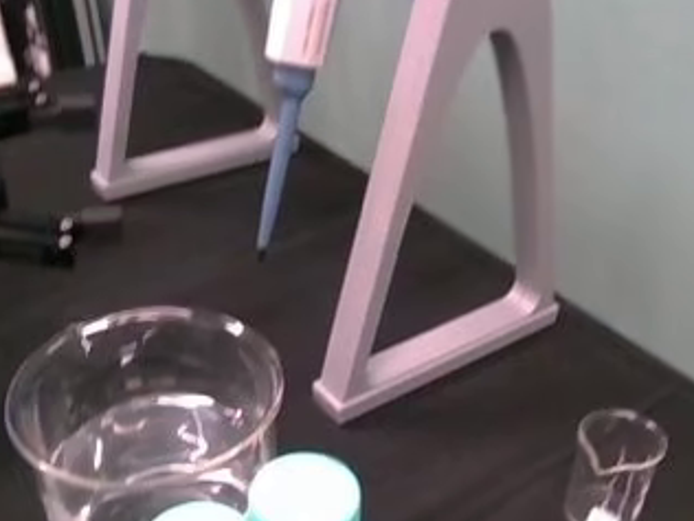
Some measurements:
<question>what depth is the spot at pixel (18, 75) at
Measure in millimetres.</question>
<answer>Estimated at 1794 mm.</answer>
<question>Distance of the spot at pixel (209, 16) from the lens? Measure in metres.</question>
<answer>About 1.425 m from the camera.</answer>
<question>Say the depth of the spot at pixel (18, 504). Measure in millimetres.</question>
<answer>The depth is 401 mm.</answer>
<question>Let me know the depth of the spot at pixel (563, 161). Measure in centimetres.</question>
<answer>Somewhere near 87.3 cm.</answer>
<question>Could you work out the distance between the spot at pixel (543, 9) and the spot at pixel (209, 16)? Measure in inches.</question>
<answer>43.4 in</answer>
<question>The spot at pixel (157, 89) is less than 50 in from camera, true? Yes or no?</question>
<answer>yes</answer>
